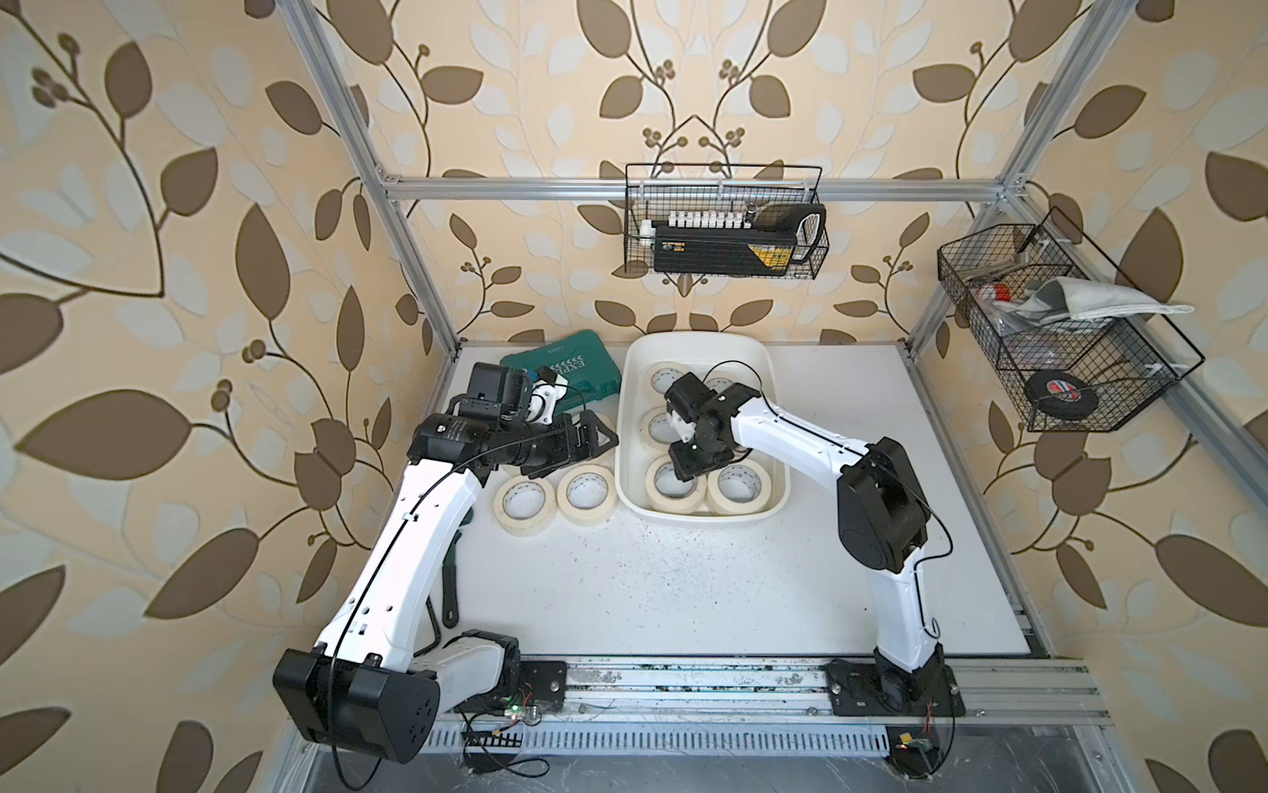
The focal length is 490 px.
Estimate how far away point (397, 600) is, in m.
0.412
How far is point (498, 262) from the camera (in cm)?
108.4
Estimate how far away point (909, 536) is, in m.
0.553
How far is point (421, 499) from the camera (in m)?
0.459
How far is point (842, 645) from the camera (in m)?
0.801
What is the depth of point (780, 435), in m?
0.617
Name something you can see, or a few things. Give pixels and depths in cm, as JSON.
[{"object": "black yellow box", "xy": [781, 238], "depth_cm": 84.9}]
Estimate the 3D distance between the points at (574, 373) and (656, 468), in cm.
32.4
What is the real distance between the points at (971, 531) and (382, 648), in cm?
98.9
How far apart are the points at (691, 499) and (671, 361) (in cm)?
38.6
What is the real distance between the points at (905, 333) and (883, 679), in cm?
86.9
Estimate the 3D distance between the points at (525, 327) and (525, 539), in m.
0.545
